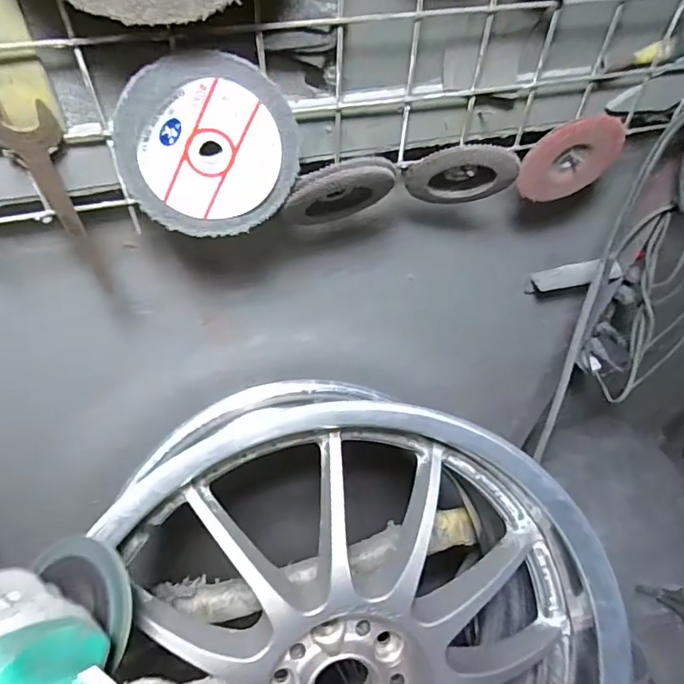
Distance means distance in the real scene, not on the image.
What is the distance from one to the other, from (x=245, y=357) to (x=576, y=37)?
1.500 feet

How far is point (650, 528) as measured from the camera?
3.106ft

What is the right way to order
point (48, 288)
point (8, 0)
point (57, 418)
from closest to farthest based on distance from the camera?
point (8, 0) → point (48, 288) → point (57, 418)

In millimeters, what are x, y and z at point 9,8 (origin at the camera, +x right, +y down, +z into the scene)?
(-180, -181, 280)

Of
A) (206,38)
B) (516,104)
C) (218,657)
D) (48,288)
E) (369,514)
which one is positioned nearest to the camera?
(206,38)

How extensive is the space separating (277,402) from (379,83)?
13.57 inches

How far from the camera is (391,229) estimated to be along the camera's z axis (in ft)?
1.754

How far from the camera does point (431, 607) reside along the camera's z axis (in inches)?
17.42

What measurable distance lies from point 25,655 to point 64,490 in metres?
0.522

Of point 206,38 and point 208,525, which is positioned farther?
point 208,525

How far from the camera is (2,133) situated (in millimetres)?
316

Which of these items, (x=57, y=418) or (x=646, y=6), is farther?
(x=57, y=418)

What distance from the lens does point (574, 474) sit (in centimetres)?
102.0

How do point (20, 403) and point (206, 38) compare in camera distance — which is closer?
point (206, 38)

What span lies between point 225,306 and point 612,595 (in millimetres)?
460

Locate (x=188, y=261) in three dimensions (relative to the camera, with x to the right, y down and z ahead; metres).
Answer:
(-0.151, -0.079, 0.510)

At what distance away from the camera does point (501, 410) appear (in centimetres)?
85.0

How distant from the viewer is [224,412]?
22.59 inches

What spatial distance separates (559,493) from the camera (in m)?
0.419

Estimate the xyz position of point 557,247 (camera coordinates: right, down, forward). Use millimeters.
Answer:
(262, -115, 627)

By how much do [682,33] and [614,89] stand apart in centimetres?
6.2

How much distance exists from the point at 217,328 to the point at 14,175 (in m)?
0.278

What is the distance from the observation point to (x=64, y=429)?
650 mm
